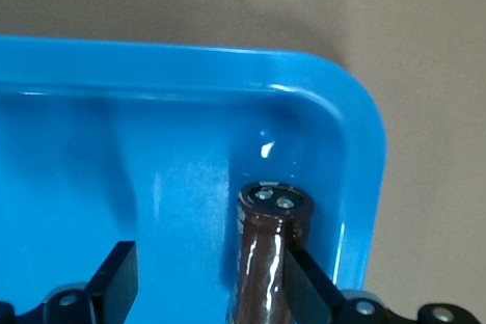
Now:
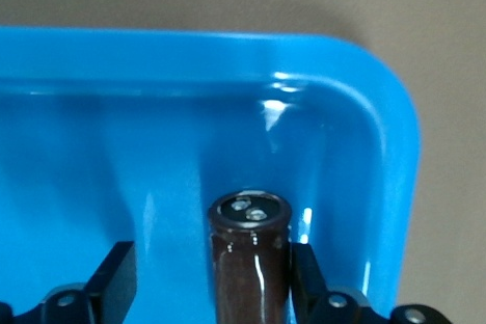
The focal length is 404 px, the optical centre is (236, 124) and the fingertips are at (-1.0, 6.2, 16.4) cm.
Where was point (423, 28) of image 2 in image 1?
[395, 43]
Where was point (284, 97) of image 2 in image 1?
[268, 104]
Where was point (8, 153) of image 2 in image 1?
[21, 149]
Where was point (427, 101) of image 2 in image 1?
[399, 110]
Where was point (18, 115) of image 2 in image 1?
[30, 115]
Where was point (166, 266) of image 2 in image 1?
[170, 253]
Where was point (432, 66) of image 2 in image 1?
[404, 78]
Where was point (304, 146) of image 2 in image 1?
[287, 150]
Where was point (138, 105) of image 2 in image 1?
[143, 107]
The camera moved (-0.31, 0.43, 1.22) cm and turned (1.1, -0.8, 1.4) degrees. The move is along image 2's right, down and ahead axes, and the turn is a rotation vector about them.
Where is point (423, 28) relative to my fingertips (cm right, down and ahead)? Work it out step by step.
Same point in image 1: (395, 43)
Lens distortion: small
With the camera's turn undone = (395, 43) rotated by (-1.1, 0.8, -1.4) degrees = (399, 47)
Disparity in x = 399 − 423 = -24 px
Pixels from centre = 399 − 236 = 163 px
Depth = (focal length × move right − pixels from centre × move ahead) ÷ disparity = (404 × (-0.31) − 163 × 1.22) ÷ (-24) = (-125.24 − 198.86) ÷ (-24) = -324.1 ÷ (-24) = 13.5 cm
Right of the camera = (x − centre x) × depth ÷ focal length = (423 − 236) × 13.5 ÷ 404 = 6.2 cm
Down from the camera = (y − centre y) × depth ÷ focal length = (28 − 124) × 13.5 ÷ 404 = -3.2 cm
From the fingertips = (right, down, depth) − fingertips = (6.2, -3.2, 13.5) − (-1.0, 6.2, 16.4) = (7.2, -9.4, -2.9) cm
Between the fingers? no
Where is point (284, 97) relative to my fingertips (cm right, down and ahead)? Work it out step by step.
Same point in image 1: (268, 104)
Lens distortion: small, but the shift is too small to rely on once the turn is undone
Estimated depth ≈ 14.6 cm
Right of the camera = (x − centre x) × depth ÷ focal length = (284 − 236) × 14.6 ÷ 404 = 1.7 cm
Down from the camera = (y − centre y) × depth ÷ focal length = (97 − 124) × 14.6 ÷ 404 = -1.0 cm
From the fingertips = (right, down, depth) − fingertips = (1.7, -1.0, 14.6) − (-1.0, 6.2, 16.4) = (2.7, -7.2, -1.8) cm
Between the fingers? no
